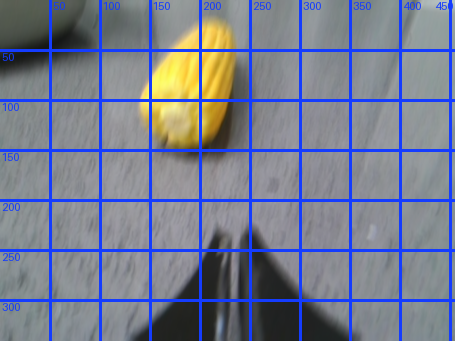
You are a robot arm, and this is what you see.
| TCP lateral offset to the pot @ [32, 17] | 0.168 metres to the left |
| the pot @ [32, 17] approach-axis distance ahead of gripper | 0.230 metres |
